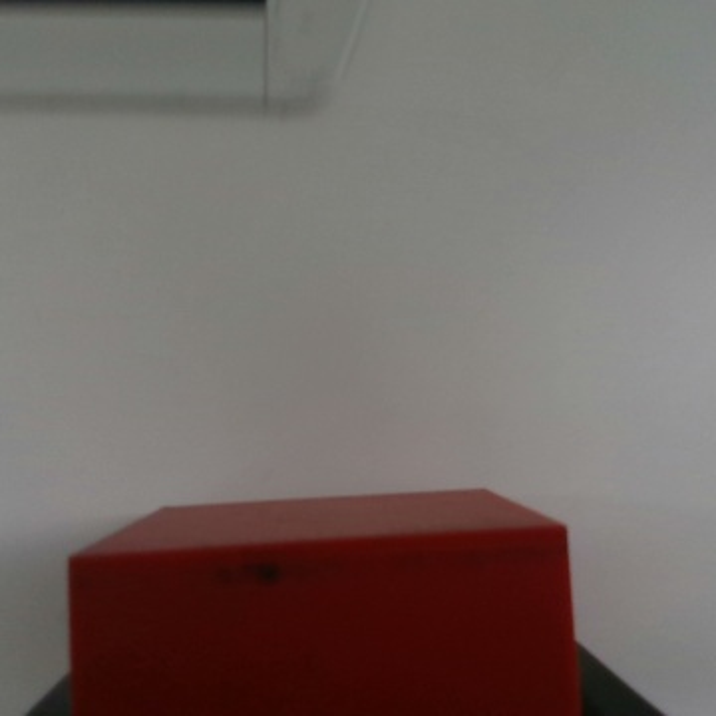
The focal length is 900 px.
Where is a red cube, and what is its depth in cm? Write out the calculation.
Location: (335, 605)
Endpoints: (70, 603), (569, 603)
Apparent span = 569 - 70 = 499 px
Actual span ≈ 5.8 cm
Distance = focal length × actual span / apparent span = 900 × 5.8 / 499 = 10.5 cm
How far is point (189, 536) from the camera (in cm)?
11.4
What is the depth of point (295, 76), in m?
0.154
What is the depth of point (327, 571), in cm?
10.4
